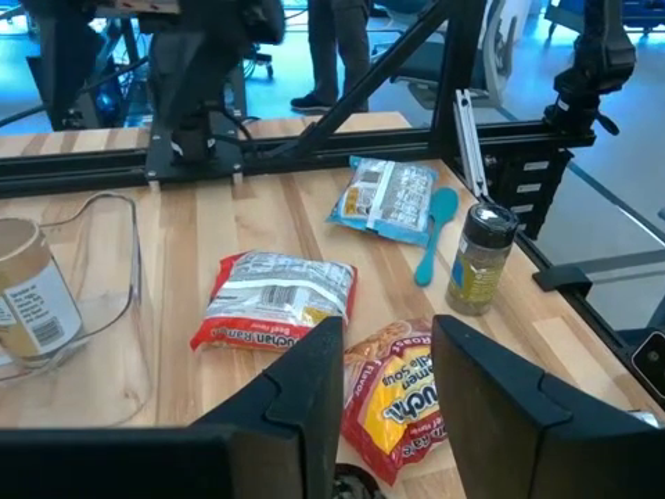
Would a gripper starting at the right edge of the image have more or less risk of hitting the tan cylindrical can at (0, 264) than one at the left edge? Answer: less
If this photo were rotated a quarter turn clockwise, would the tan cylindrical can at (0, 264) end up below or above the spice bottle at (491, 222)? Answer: above
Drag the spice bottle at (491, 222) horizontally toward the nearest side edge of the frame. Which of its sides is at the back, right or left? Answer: left
